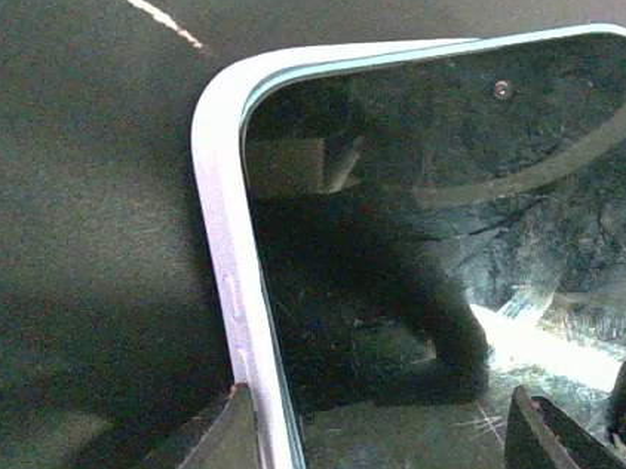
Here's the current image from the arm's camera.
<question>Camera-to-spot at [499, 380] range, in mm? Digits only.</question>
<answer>94</answer>
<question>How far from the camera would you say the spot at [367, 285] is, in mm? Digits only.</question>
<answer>86</answer>
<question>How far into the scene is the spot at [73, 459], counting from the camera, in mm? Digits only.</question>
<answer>87</answer>
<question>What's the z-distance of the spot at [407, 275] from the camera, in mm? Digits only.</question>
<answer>86</answer>
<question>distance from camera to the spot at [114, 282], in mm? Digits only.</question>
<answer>88</answer>
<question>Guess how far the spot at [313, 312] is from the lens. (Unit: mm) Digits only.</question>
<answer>86</answer>
